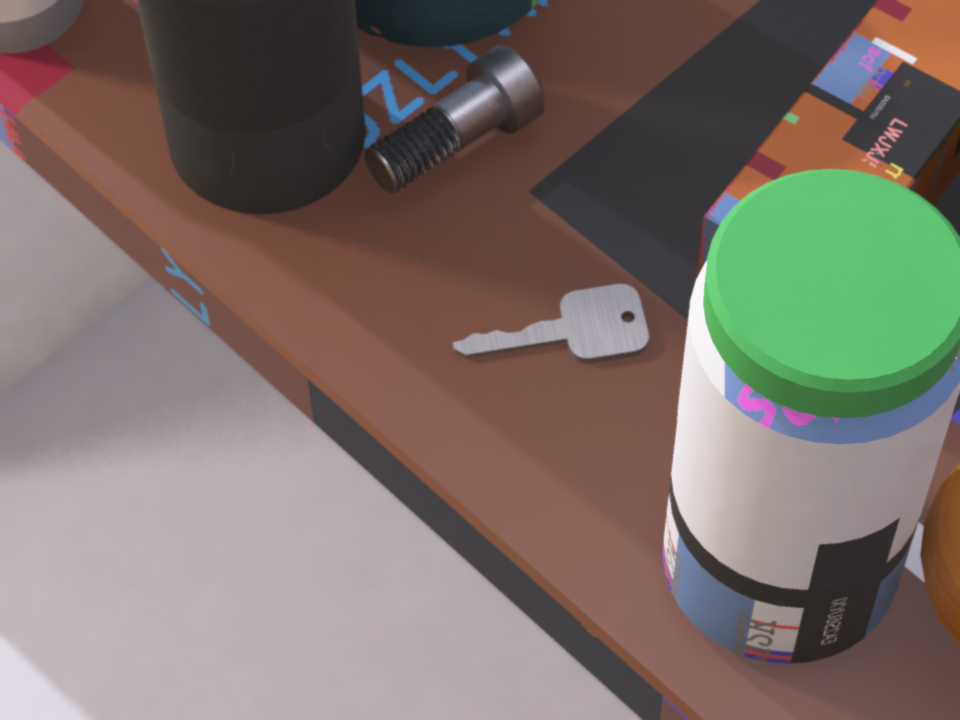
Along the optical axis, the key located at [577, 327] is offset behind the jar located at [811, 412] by 163 mm.
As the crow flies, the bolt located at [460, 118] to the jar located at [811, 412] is 214 mm.
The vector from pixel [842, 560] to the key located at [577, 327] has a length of 135 mm.
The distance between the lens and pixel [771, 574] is 574 mm.
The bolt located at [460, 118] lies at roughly 693 mm from the camera.
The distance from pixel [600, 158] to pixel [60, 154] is 163 mm.
